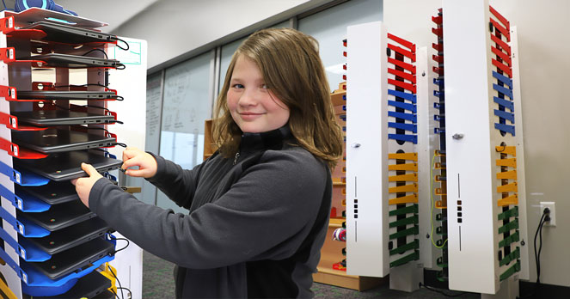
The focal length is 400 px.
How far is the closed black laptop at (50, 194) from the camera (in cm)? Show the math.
Opposite edges: (18, 190), (73, 185)
Actual size ≈ 11.9 cm
Size in the image = sqrt((73 - 18)^2 + (190 - 185)^2) = 55 px
Distance from the camera = focal length * actual size / size in the image = 400 * 11.9 / 55 = 86.5 cm
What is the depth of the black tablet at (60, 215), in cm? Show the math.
Opposite edges: (17, 213), (92, 214)
Actual size ≈ 16.6 cm
Size in the image = sqrt((92 - 17)^2 + (214 - 213)^2) = 75 px
Distance from the camera = focal length * actual size / size in the image = 400 * 16.6 / 75 = 88.5 cm
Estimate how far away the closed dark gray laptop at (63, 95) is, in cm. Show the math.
Opposite edges: (16, 95), (119, 95)
Actual size ≈ 22.0 cm
Size in the image = 119 - 16 = 103 px
Distance from the camera = focal length * actual size / size in the image = 400 * 22.0 / 103 = 85.4 cm
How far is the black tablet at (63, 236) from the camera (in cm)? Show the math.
Opposite edges: (37, 246), (107, 224)
Actual size ≈ 16.6 cm
Size in the image = sqrt((107 - 37)^2 + (246 - 224)^2) = 73 px
Distance from the camera = focal length * actual size / size in the image = 400 * 16.6 / 73 = 91.0 cm
